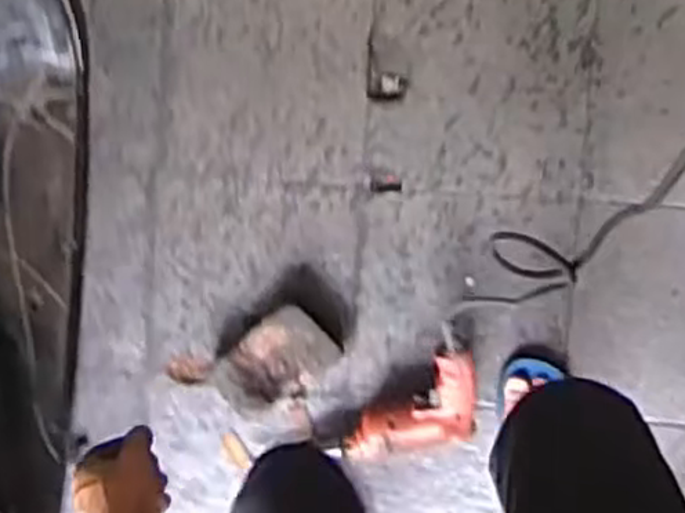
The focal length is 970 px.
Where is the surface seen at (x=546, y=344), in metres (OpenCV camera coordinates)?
(0.283, 0.122, 1.364)

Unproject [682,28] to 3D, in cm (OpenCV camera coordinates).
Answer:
(44.5, -29.9, 129.1)

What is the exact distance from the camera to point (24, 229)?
3.630ft

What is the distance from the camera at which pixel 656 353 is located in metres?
1.353

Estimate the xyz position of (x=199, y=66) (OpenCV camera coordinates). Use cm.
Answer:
(-20.5, -27.2, 138.1)

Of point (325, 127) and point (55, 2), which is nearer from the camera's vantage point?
point (55, 2)

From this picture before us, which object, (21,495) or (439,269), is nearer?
(21,495)

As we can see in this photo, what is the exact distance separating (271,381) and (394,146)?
14.87 inches

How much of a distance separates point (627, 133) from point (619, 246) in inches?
6.05

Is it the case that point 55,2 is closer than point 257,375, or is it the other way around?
point 55,2

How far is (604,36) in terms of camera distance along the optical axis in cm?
130.6

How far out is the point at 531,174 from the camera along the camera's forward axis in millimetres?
1338

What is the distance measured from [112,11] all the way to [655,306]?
34.34 inches

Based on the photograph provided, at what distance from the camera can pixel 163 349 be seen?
1.446 m

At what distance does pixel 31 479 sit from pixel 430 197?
2.118ft

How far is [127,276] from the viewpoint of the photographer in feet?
4.727

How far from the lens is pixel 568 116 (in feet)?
4.335

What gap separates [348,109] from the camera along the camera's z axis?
135.6cm

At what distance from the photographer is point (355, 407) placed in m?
1.434

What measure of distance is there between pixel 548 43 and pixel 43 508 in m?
0.868

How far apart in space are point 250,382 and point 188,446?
16.3cm
